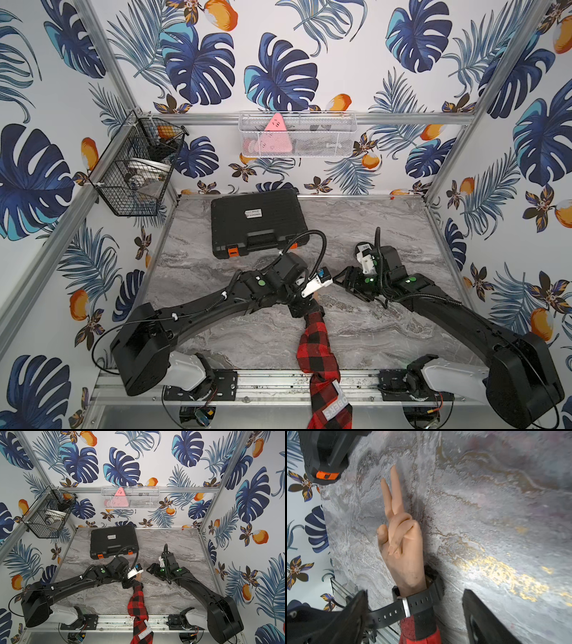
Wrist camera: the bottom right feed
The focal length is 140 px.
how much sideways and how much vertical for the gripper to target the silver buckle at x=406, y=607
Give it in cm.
left 1.4 centimeters, down 9.3 centimeters
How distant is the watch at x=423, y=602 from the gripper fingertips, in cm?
approx. 10.7 centimeters
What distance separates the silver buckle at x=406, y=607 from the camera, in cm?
approx. 18.4 centimeters
